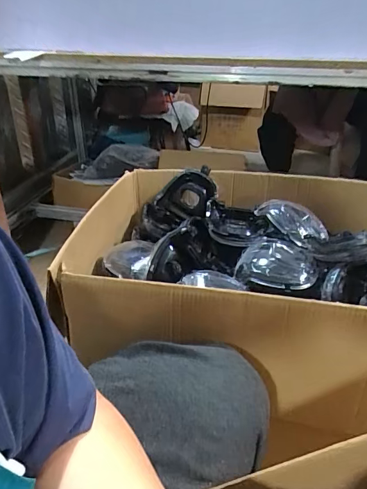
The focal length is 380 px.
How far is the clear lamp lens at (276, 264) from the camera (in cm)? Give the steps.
Endpoints: (238, 261), (318, 273)
True size ≈ 14.8 cm
Apparent size = √((318 - 238)² + (273 - 261)²) = 81 px
Distance from the camera = focal length × true size / apparent size = 380 × 14.8 / 81 = 69.4 cm
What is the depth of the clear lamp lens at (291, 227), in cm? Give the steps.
Endpoints: (267, 201), (322, 240)
True size ≈ 13.5 cm
Apparent size = √((322 - 267)² + (240 - 201)²) = 67 px
Distance from the camera = focal length × true size / apparent size = 380 × 13.5 / 67 = 76.6 cm
